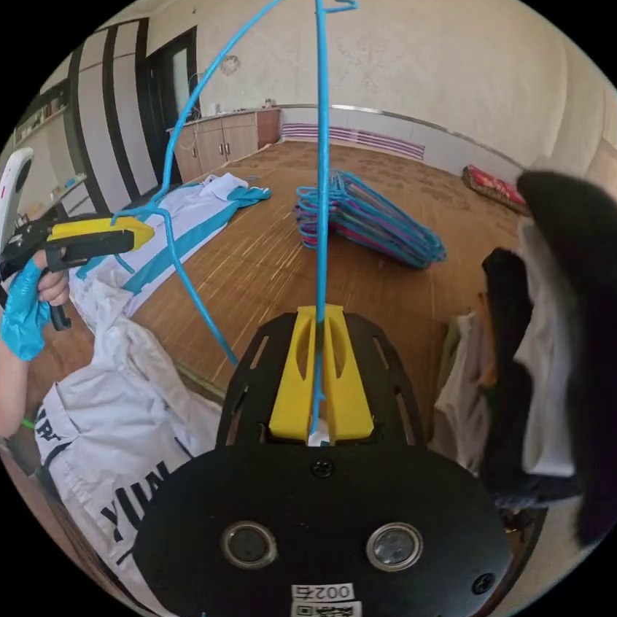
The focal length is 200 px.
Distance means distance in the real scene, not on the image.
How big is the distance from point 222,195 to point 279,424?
1097mm

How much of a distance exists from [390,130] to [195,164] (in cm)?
243.4

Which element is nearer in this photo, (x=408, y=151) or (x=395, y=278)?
(x=395, y=278)

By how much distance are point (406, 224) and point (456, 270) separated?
12.31 inches

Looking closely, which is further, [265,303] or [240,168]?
[240,168]

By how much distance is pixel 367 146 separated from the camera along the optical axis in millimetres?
1751

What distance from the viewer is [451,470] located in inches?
1.49

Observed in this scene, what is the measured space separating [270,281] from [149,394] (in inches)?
15.97

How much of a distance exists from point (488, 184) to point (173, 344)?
2.396 meters

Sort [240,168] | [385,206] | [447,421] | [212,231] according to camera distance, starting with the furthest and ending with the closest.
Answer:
1. [240,168]
2. [212,231]
3. [385,206]
4. [447,421]

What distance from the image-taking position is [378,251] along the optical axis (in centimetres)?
63.1

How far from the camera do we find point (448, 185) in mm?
1260

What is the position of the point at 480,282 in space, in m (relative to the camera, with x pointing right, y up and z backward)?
(0.626, 0.096, -0.580)

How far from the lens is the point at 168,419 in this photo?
1.043 feet

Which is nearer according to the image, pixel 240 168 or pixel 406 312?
pixel 406 312

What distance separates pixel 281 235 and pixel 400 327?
0.489m

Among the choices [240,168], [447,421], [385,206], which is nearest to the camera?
[447,421]

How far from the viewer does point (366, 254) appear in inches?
24.98

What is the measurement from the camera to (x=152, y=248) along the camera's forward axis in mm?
653

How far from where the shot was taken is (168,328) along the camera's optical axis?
44.9 cm

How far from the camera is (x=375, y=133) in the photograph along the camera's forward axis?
1.632 metres

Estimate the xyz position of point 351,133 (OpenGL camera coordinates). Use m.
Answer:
(0.432, 1.904, -1.714)

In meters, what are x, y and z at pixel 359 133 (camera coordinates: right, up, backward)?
(0.522, 1.896, -1.679)
